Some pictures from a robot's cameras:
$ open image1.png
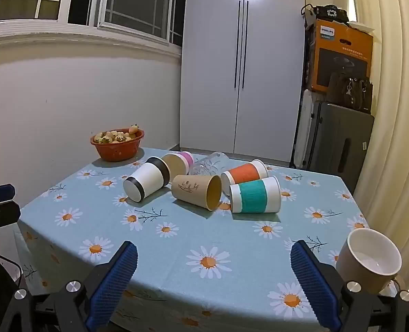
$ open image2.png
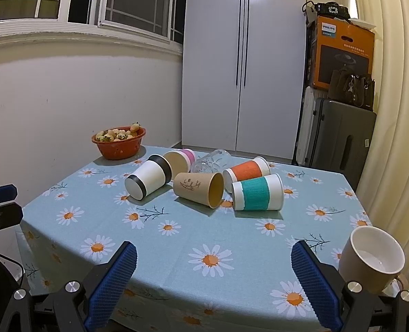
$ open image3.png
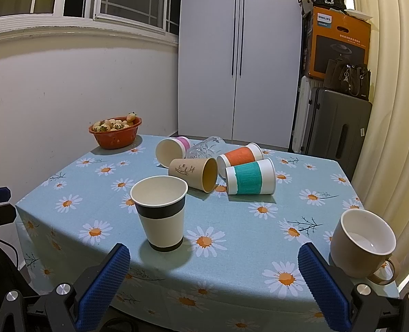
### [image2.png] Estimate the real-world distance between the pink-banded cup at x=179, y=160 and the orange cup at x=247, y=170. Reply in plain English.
I'd say 159 millimetres.

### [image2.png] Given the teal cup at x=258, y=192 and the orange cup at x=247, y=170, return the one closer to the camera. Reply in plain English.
The teal cup, I think.

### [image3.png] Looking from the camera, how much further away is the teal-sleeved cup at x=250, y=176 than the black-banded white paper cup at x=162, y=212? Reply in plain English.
Around 147 millimetres deeper.

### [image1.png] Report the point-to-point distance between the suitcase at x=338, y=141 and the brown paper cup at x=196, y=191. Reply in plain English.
1088 millimetres

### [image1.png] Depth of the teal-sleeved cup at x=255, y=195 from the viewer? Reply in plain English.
Its depth is about 379 millimetres.

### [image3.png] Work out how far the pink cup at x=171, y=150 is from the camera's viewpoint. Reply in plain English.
About 511 millimetres from the camera.

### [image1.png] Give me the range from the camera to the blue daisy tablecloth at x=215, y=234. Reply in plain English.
It's about 348 millimetres away.

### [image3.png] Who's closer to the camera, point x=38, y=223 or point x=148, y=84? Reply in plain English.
Looks like point x=38, y=223.

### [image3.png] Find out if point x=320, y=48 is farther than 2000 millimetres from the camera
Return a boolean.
false

